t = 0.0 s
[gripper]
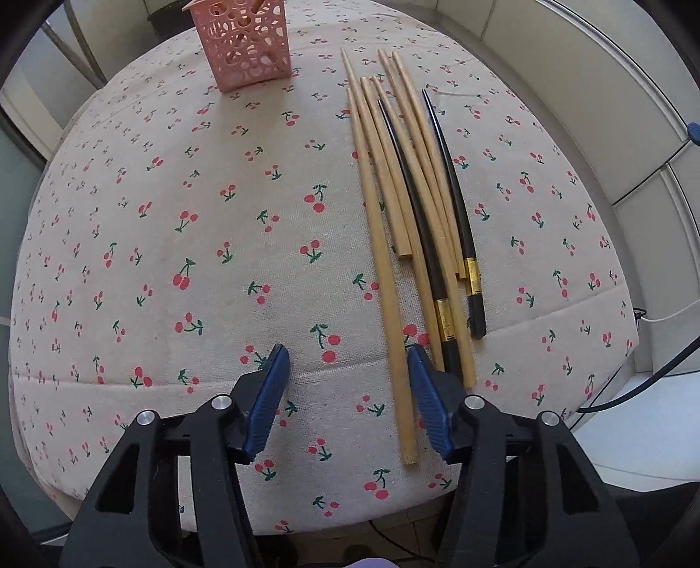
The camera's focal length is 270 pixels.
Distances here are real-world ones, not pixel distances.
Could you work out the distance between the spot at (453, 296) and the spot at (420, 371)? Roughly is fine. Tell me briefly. Somewhere around 45mm.
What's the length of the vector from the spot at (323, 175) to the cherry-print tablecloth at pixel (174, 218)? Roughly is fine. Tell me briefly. Estimated: 97mm.
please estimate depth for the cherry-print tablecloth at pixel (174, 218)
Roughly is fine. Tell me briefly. About 140mm from the camera.
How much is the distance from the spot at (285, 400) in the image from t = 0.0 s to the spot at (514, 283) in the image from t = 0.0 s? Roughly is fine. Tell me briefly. 138mm
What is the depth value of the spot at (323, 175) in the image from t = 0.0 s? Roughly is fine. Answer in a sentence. It's 150mm away.
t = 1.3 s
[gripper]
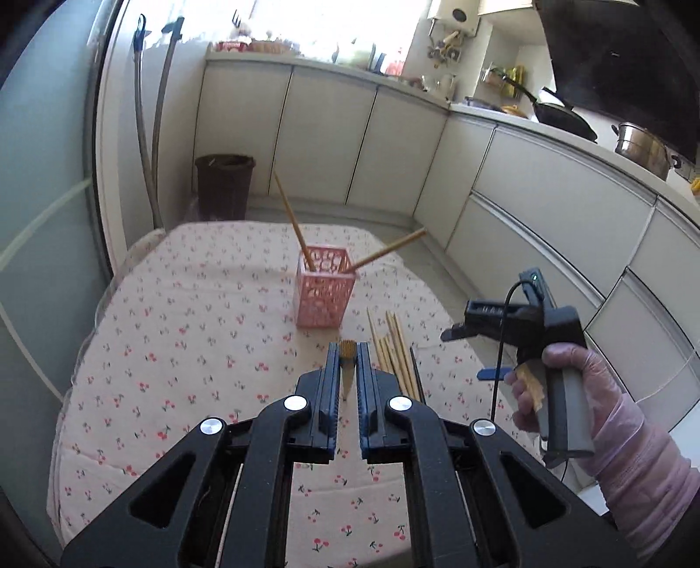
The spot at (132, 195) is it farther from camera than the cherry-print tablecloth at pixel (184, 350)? Yep
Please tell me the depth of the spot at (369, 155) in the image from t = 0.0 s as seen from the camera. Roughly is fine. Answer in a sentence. It's about 155mm away.
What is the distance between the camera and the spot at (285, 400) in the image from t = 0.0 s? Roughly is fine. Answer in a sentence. The spot at (285, 400) in the image from t = 0.0 s sits about 116mm away.
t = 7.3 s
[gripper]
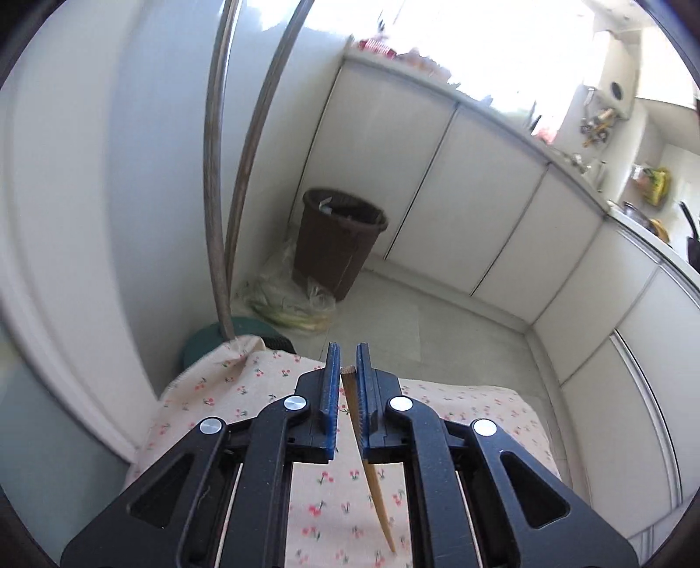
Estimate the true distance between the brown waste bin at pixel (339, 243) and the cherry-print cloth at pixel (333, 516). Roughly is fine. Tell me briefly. Around 619mm.
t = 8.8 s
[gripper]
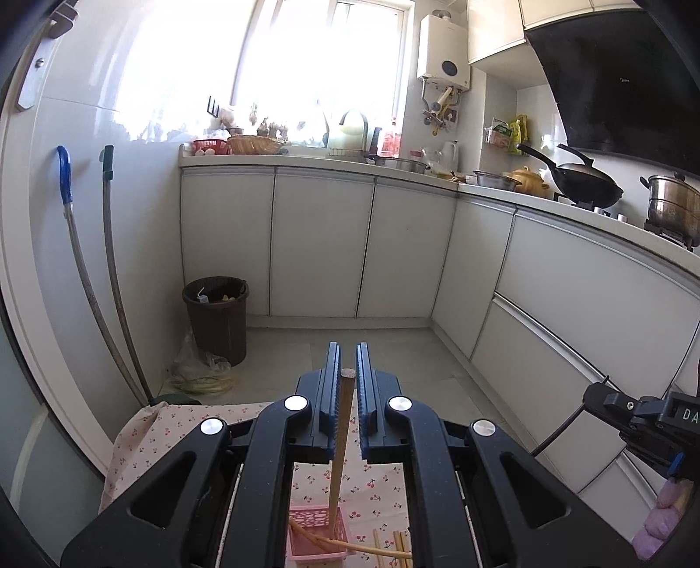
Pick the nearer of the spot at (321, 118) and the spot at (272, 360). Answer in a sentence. That would be the spot at (272, 360).
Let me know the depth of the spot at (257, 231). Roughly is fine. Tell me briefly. Roughly 1027mm from the viewpoint.
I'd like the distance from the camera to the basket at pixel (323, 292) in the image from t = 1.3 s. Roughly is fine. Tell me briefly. 357mm.
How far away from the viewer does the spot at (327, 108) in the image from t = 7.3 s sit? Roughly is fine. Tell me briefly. Maybe 757mm.
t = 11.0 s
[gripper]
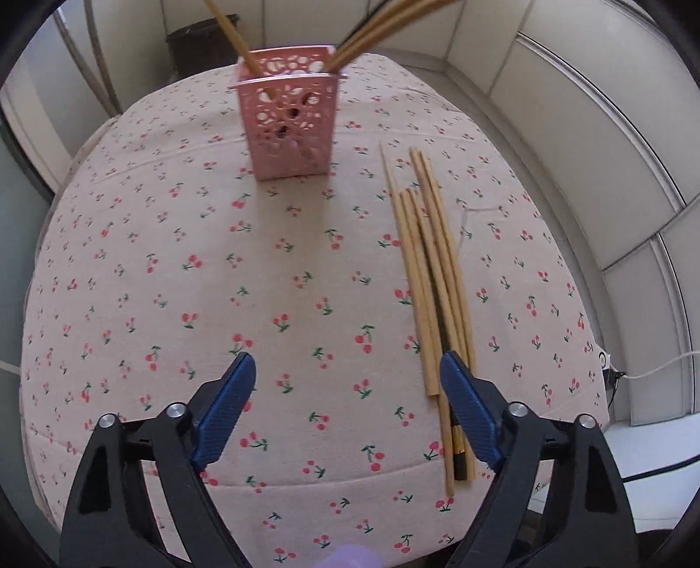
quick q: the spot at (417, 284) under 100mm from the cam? Nope
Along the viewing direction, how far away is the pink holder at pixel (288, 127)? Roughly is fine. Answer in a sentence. It's roughly 170mm from the lens.
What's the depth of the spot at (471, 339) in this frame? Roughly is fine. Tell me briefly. 177mm from the camera.
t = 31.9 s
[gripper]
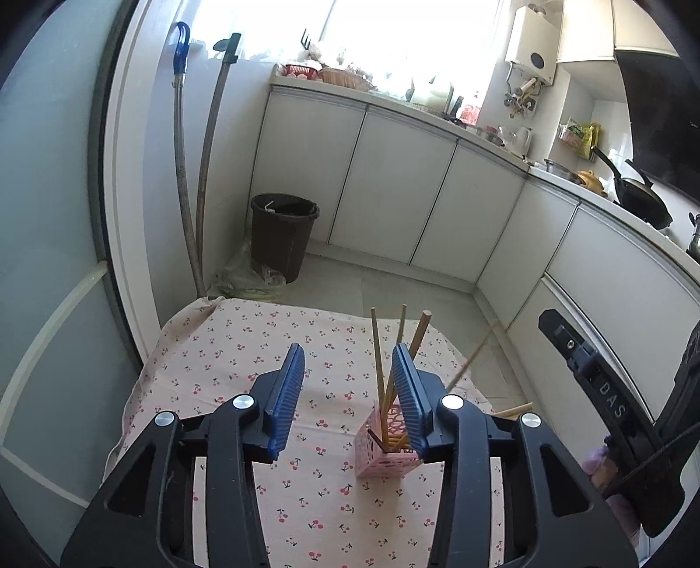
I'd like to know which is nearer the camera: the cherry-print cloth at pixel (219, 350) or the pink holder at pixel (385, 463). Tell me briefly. Should be the pink holder.
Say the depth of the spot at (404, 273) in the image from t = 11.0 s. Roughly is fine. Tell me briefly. Maybe 195mm.
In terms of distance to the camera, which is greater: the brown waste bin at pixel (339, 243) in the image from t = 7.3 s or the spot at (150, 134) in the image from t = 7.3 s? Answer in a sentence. I think the brown waste bin at pixel (339, 243) in the image from t = 7.3 s.
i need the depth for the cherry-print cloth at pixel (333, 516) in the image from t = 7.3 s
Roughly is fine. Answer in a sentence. The camera is 191mm from the cherry-print cloth at pixel (333, 516) in the image from t = 7.3 s.
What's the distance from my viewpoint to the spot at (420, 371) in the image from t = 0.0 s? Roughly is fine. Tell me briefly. Depth: 100mm.
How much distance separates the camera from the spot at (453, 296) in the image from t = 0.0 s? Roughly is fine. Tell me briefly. 126mm, roughly.
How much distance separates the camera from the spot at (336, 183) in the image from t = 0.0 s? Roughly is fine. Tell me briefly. Roughly 148mm from the viewpoint.
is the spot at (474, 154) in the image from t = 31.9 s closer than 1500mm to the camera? Yep
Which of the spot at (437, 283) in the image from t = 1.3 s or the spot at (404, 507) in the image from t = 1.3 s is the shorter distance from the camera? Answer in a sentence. The closer one is the spot at (404, 507) in the image from t = 1.3 s.
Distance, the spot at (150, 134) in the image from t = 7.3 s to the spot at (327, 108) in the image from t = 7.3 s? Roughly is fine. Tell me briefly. 721mm or so.
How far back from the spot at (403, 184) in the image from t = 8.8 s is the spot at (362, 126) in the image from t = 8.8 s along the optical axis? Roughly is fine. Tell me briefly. 222mm more distance.
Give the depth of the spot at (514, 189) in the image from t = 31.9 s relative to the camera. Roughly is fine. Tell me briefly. Depth: 1051mm.
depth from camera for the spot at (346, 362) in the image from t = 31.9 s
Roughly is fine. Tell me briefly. Approximately 460mm.
